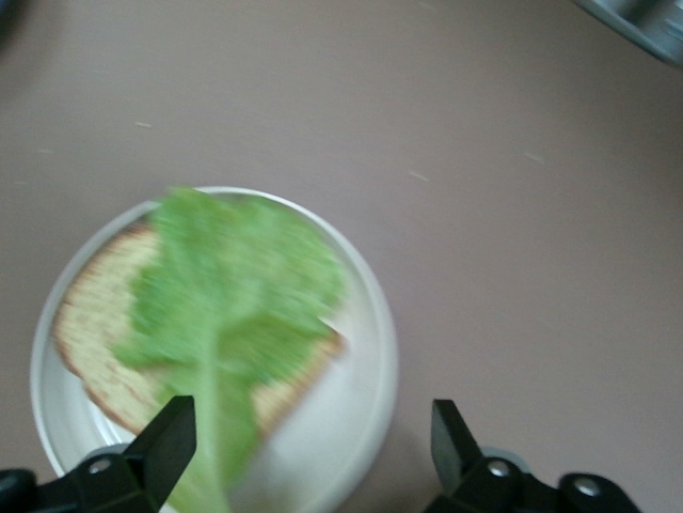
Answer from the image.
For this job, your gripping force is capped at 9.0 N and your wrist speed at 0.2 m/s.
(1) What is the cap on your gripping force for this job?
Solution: My gripping force is capped at 9.0 N.
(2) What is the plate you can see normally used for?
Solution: Serving or holding food
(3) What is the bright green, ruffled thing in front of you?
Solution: A lettuce leaf
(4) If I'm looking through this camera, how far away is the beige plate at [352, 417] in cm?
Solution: The beige plate at [352, 417] lies at roughly 23.9 centimeters from the camera.
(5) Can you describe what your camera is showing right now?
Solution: A slice of bread with a green lettuce leaf on top sits on a round white plate on a plain greyish-brown surface, with two black gripper fingers at the bottom edge.
